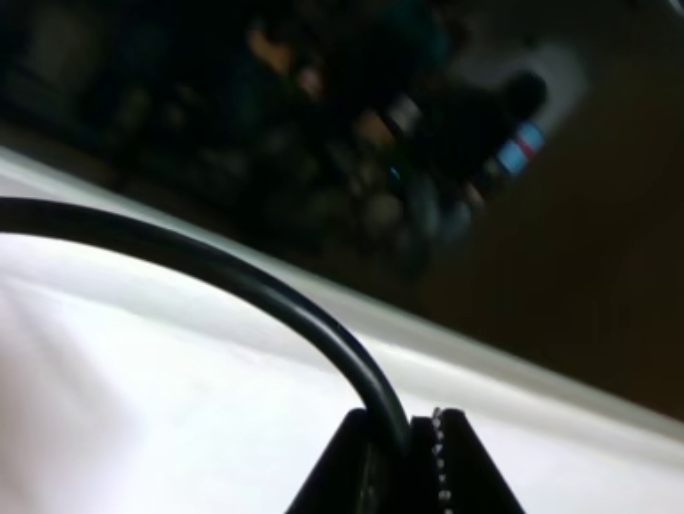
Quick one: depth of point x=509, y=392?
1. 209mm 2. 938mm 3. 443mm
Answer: 3
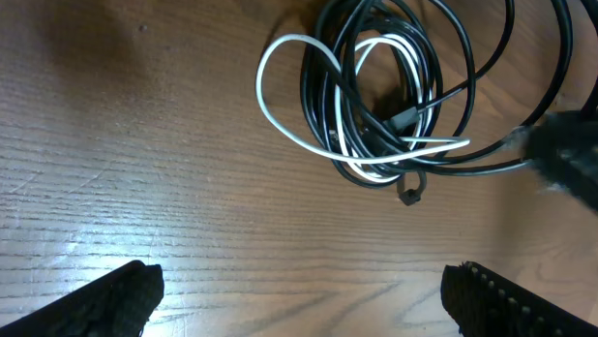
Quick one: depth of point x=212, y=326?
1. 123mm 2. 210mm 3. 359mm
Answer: 2
